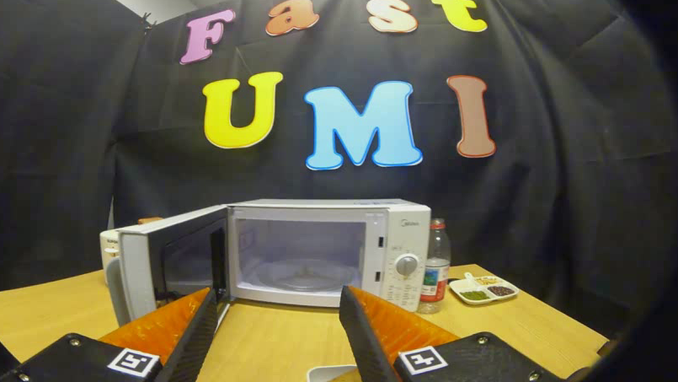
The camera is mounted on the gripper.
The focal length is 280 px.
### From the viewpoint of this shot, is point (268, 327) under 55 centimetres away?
Yes

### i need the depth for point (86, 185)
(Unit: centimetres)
74.5 centimetres

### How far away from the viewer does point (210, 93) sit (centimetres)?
89.3 centimetres

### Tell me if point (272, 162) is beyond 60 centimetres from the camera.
Yes

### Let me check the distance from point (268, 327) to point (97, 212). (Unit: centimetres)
94.9 centimetres

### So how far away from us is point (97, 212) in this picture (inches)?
31.6 inches

